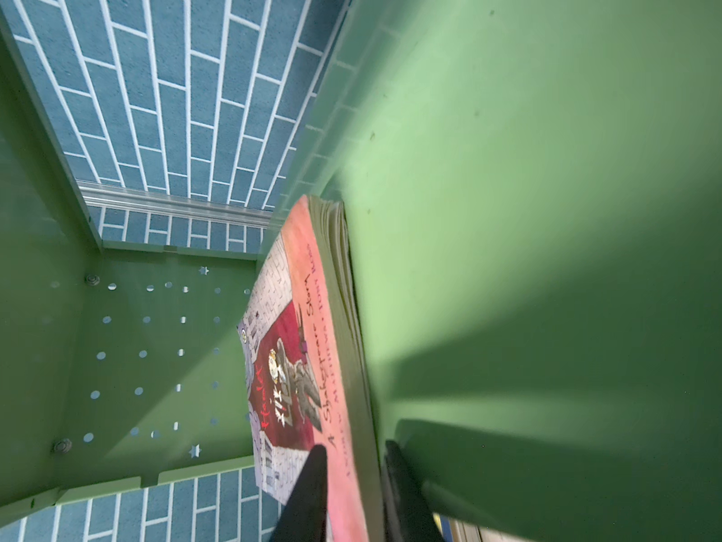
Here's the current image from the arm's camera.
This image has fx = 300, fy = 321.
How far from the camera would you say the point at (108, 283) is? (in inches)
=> 11.0 in
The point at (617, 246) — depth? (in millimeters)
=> 49 mm
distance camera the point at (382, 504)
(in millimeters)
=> 83 mm
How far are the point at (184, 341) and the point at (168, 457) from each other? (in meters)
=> 0.093 m
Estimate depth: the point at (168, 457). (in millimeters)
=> 246 mm
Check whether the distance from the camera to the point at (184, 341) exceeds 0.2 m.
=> Yes
